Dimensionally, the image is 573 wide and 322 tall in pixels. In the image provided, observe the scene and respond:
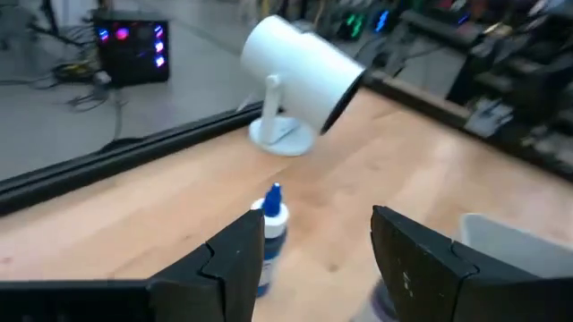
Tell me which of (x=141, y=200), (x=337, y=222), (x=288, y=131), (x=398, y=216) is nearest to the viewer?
(x=398, y=216)

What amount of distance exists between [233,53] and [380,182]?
2898 mm

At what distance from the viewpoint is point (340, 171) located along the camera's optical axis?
1.429 ft

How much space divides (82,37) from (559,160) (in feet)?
9.032

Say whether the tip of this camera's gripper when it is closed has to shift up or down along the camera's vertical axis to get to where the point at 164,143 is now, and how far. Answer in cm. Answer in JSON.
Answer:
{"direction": "up", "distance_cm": 4.5}

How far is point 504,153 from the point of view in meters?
0.616

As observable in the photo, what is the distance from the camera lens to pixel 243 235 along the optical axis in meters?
0.079

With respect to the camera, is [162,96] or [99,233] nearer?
[99,233]

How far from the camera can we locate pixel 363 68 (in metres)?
0.364

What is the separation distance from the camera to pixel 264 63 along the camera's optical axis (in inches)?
14.63

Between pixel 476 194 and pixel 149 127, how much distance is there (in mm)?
1693

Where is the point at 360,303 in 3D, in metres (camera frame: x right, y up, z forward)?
(0.067, -0.132, 0.272)

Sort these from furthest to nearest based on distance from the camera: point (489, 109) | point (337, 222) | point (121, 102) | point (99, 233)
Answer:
point (121, 102), point (489, 109), point (337, 222), point (99, 233)

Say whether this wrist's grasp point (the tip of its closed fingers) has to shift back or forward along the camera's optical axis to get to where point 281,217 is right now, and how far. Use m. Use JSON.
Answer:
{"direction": "forward", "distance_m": 0.100}

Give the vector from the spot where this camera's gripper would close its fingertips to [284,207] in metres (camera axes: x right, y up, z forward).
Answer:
(-0.014, -0.014, 0.107)

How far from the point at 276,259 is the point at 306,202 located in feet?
0.461

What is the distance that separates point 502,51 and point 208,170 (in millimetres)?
468

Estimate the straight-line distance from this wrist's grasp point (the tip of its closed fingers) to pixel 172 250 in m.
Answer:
0.214

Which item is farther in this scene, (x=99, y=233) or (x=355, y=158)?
(x=355, y=158)

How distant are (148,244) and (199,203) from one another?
7.0 cm

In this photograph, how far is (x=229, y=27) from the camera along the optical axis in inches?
143.60

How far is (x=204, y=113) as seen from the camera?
1.944 meters

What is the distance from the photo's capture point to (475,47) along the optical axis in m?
0.477

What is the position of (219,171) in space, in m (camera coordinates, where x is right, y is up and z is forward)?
(-0.090, -0.010, 0.378)

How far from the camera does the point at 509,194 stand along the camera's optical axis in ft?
1.590

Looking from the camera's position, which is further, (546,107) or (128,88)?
(128,88)

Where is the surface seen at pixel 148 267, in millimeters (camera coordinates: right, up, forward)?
(-125, -93, 256)
